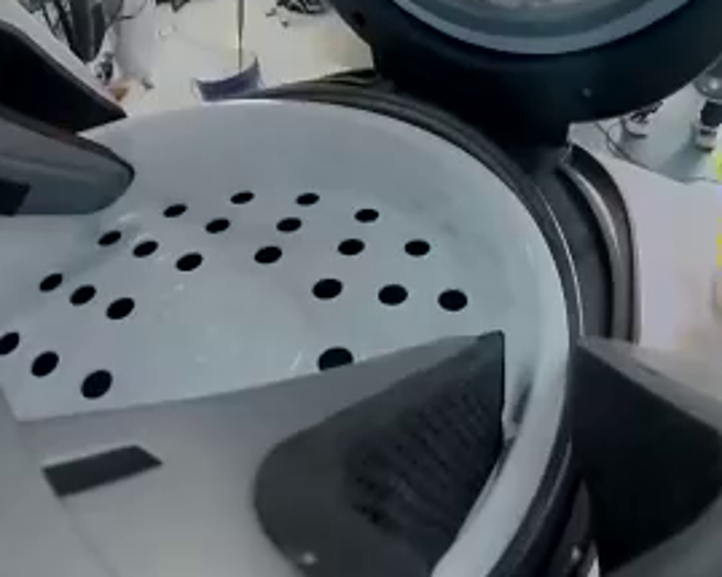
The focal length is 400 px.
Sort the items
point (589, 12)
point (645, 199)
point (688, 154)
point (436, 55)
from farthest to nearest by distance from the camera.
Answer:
point (688, 154) → point (645, 199) → point (436, 55) → point (589, 12)

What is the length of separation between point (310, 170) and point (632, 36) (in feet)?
0.47

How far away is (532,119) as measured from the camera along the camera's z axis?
169 mm

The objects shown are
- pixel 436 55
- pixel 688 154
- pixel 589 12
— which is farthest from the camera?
pixel 688 154

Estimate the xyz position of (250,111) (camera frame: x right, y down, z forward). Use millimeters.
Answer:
(-53, -74, 180)

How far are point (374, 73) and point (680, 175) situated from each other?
1.58 meters

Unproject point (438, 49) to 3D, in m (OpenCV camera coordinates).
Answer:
(0.031, -0.115, 0.176)

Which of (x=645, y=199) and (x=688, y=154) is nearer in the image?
(x=645, y=199)

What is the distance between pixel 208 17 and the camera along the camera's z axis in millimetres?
3248

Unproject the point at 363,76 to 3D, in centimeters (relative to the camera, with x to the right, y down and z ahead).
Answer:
(-0.6, -13.0, 24.1)

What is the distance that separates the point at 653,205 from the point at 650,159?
1314 millimetres

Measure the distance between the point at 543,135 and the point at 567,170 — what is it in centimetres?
2.2

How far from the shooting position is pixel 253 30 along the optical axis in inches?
116.84

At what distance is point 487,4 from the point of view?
5.69 inches

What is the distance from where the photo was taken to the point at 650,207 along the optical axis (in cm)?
34.8

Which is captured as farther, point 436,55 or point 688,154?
point 688,154

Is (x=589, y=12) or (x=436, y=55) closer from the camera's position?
(x=589, y=12)

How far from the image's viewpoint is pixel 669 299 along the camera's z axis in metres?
0.30

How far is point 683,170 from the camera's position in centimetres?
122.4

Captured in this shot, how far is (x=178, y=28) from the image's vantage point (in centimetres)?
319.7

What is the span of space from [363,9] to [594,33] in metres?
0.13

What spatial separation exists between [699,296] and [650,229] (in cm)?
8.7

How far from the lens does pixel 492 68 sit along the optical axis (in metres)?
0.16
